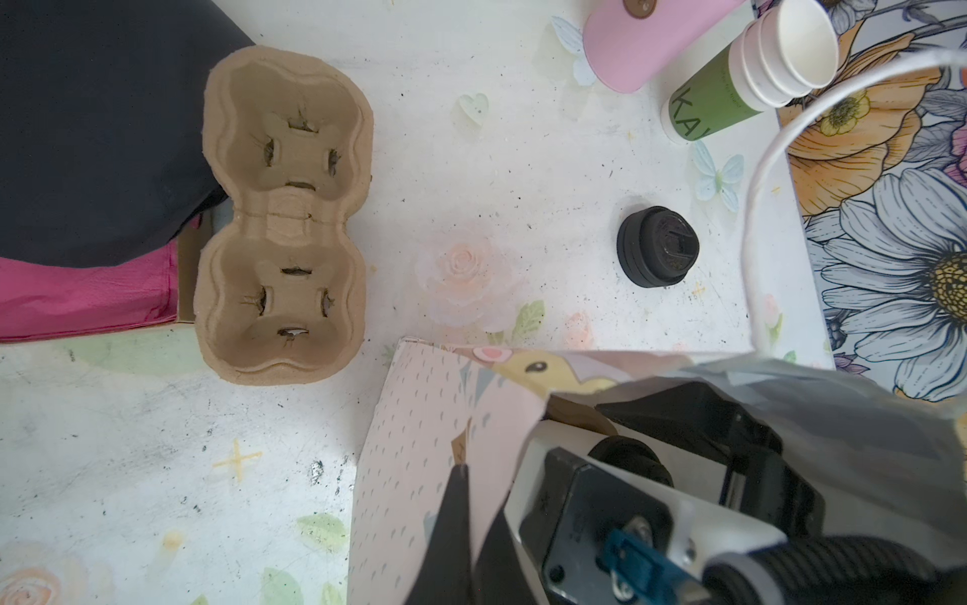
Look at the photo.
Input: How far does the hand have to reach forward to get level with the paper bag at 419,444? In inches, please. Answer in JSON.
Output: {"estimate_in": 1.7}
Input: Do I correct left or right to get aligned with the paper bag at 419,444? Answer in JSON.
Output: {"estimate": "left"}
